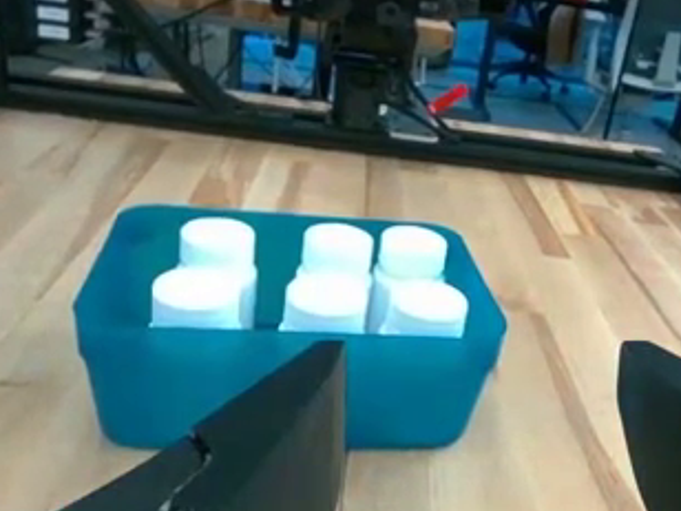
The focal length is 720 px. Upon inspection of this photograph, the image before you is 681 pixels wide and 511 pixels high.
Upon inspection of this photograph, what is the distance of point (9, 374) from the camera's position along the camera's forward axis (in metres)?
0.366

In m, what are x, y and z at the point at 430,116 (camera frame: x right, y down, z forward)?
(0.096, -0.147, 0.755)

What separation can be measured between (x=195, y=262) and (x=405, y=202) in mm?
307

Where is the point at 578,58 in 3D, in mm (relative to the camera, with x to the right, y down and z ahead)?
(1381, -1144, 4031)

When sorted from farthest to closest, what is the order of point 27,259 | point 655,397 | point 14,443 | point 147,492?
point 27,259 > point 14,443 > point 655,397 > point 147,492

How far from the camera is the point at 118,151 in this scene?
26.22 inches

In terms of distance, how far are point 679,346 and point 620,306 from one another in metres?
0.056

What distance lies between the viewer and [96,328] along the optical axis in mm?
287

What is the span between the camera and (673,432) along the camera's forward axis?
0.277 feet

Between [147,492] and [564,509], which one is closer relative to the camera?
[147,492]

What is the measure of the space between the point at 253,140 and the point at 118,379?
0.466 meters

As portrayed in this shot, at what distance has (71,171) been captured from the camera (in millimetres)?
611

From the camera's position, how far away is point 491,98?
14.002 feet

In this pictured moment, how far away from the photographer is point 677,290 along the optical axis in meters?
0.524

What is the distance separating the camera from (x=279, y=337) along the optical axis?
29.3 centimetres

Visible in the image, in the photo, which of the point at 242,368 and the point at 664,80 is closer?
the point at 242,368

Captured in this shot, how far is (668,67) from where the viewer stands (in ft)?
10.962

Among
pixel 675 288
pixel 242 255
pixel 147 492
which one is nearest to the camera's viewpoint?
pixel 147 492

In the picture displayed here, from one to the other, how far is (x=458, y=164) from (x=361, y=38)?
0.159 meters

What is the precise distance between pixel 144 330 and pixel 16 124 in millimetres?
485

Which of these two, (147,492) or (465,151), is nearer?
(147,492)

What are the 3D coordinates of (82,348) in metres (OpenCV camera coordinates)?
(-0.098, 0.036, 0.291)

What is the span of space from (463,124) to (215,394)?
583 millimetres
